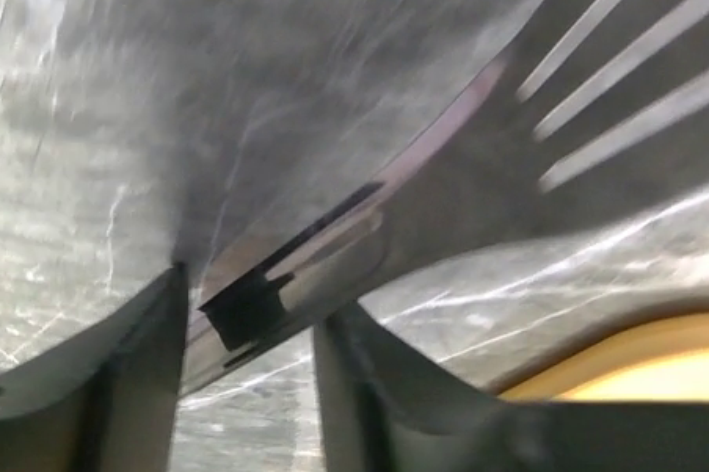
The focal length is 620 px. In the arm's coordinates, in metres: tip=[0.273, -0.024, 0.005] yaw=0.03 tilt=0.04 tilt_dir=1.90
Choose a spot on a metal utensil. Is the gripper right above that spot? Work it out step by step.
Metal utensil: pixel (449, 143)
Where the gripper would land: (249, 278)
Gap right in the image ≈ 0.038 m
Gap up in the image ≈ 0.048 m
Image right, in the arm's axes = (cos(yaw), sin(yaw)) = (cos(0.03), sin(0.03)) = (1.000, 0.030)
Image up, in the arm's axes = (-sin(yaw), cos(yaw)) = (-0.030, 1.000)
Move = gap right × image right + gap up × image up = 0.038 × (1.000, 0.030) + 0.048 × (-0.030, 1.000) = (0.037, 0.049) m
Goal = tip + move = (0.273, -0.024) + (0.037, 0.049) = (0.310, 0.025) m
Distance to move = √(0.037² + 0.049²) = 0.061 m
Lined up (within 0.02 m)? 0.061 ≥ 0.02, so no
